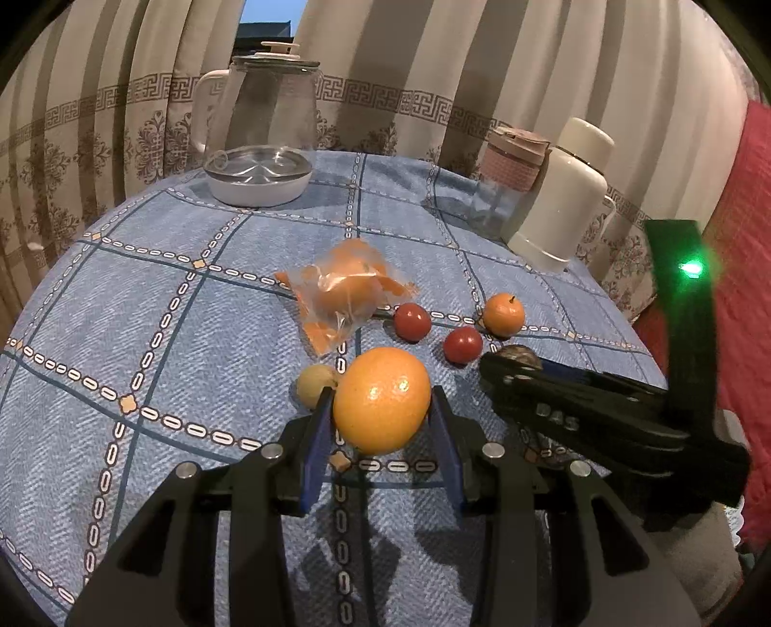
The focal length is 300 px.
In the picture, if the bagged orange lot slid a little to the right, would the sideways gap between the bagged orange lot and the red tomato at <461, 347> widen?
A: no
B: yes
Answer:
A
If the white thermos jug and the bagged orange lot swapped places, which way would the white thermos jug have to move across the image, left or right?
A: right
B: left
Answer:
B
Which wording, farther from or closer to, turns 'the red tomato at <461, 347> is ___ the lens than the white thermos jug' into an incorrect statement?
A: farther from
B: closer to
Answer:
A
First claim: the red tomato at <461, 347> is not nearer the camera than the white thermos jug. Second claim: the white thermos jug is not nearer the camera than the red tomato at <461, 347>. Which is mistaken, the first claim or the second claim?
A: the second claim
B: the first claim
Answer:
B
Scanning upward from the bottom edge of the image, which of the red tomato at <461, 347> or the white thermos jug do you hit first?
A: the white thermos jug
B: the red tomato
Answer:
B
